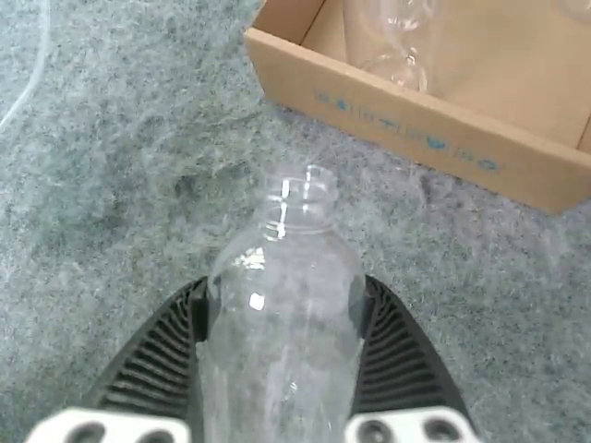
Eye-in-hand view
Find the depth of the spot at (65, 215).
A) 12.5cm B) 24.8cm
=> B)
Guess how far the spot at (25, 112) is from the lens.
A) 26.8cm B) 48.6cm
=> A)
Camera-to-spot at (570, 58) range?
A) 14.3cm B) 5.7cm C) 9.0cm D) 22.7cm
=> D)
